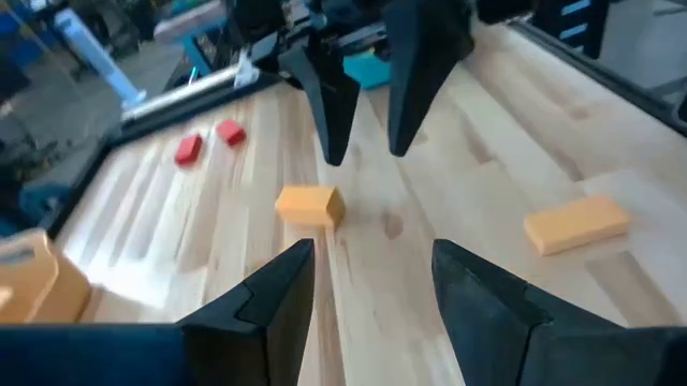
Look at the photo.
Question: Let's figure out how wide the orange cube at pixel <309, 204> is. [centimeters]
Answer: 3.6 centimeters

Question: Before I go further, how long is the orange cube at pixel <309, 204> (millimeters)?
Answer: 66 millimeters

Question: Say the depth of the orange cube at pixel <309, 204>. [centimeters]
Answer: 33.1 centimeters

